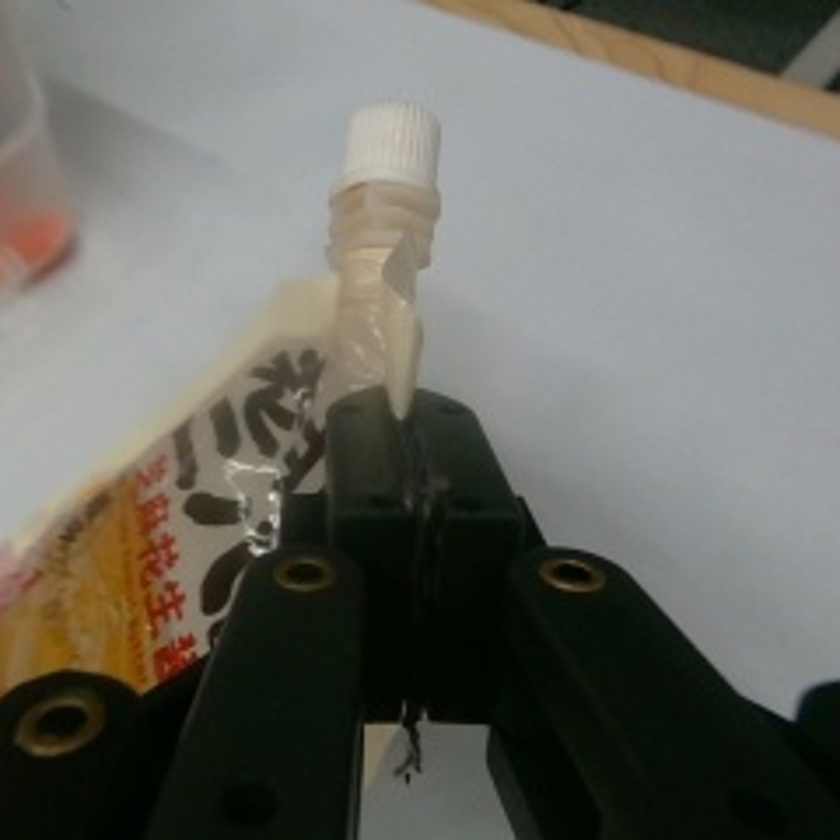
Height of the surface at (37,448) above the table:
0 cm
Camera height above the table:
18 cm
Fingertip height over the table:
8 cm
